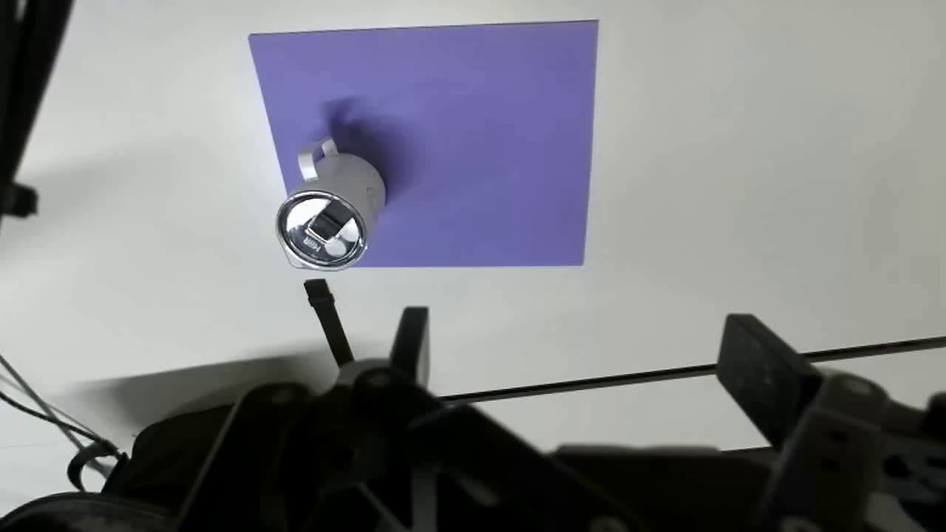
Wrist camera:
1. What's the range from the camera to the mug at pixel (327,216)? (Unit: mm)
504 millimetres.
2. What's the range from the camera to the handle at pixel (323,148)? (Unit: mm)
533 millimetres.
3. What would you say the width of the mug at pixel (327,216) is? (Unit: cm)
8.0 centimetres.
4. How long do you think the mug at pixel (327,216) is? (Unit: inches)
4.9 inches.
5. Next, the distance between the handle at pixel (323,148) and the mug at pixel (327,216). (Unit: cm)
7.6 centimetres.
